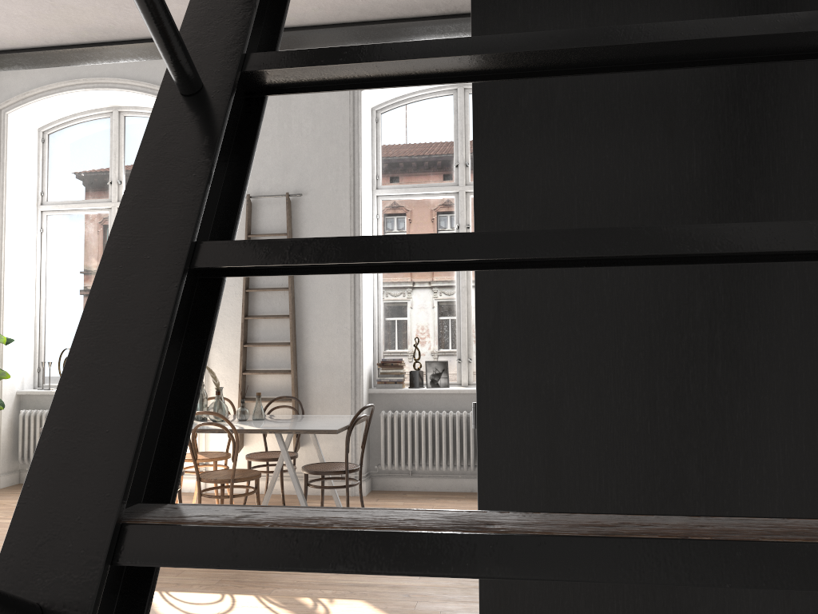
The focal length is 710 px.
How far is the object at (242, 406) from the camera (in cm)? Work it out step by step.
Opposite edges: (240, 384), (244, 421)
Physical size ≈ 28.9 cm
Apparent size = √((244 − 240)² + (421 − 384)²) = 37 px
Distance = focal length × physical size / apparent size = 710 × 28.9 / 37 = 554.6 cm
